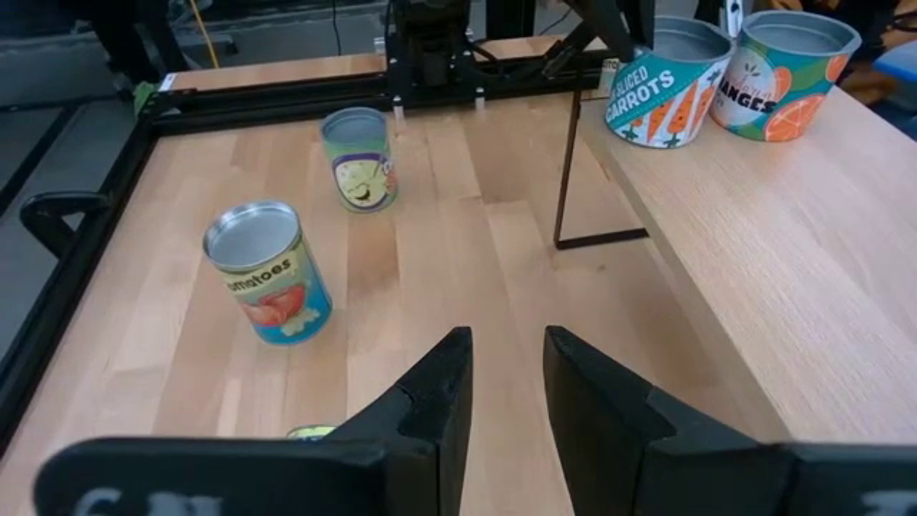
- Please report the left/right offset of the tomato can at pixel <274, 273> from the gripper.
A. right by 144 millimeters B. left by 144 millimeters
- B
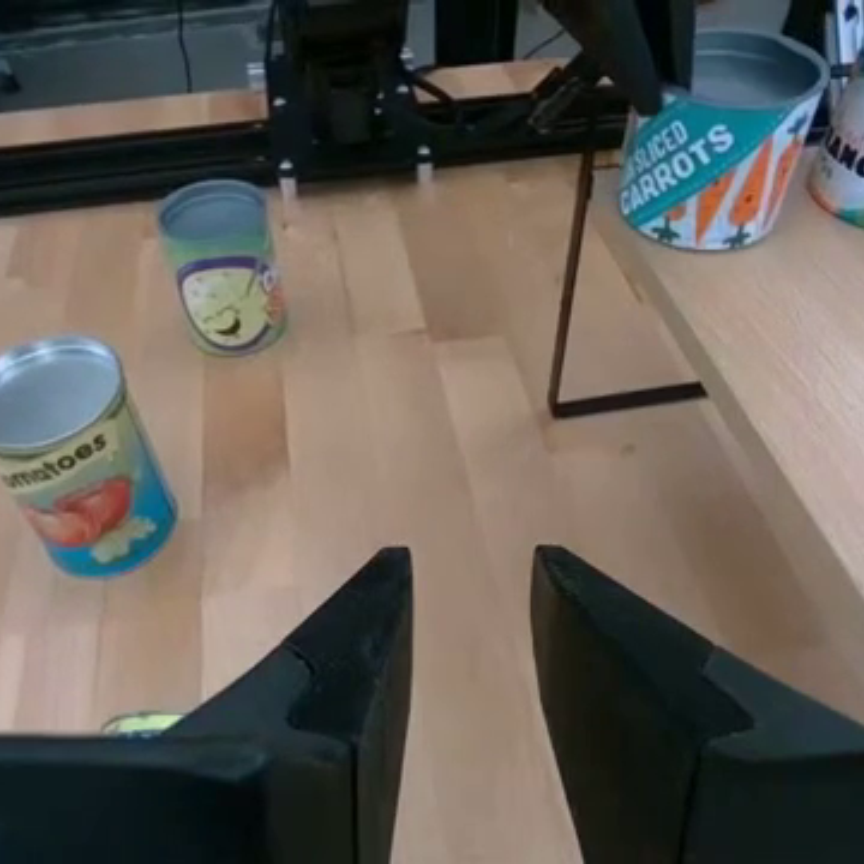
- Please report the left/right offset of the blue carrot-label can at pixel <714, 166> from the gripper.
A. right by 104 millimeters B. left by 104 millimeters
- A
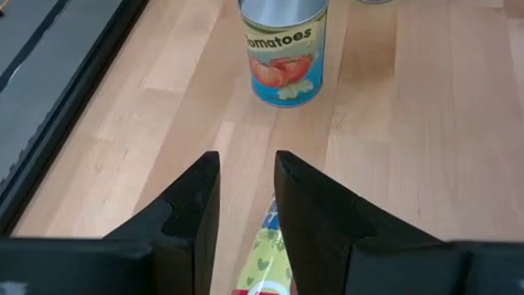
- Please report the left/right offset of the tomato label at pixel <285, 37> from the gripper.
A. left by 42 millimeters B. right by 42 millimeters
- B
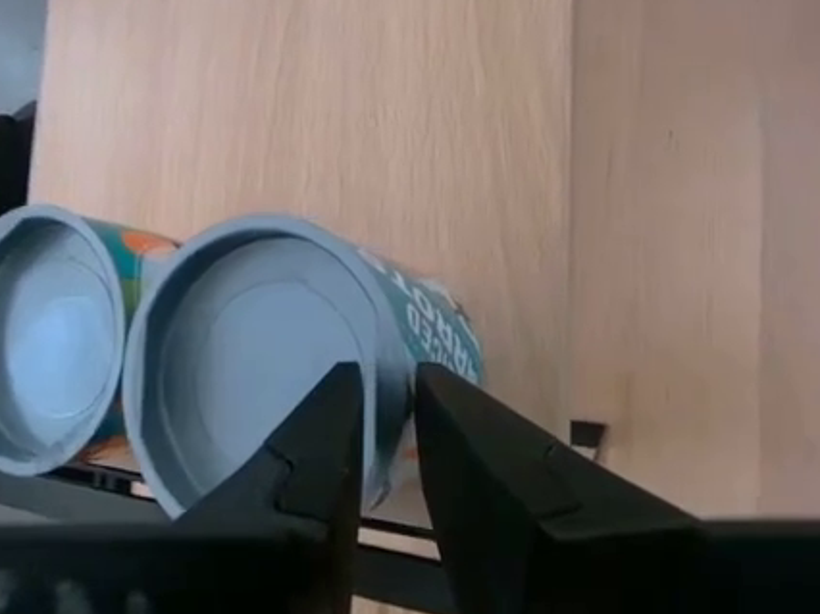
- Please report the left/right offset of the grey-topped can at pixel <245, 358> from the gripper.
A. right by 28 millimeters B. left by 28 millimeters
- B
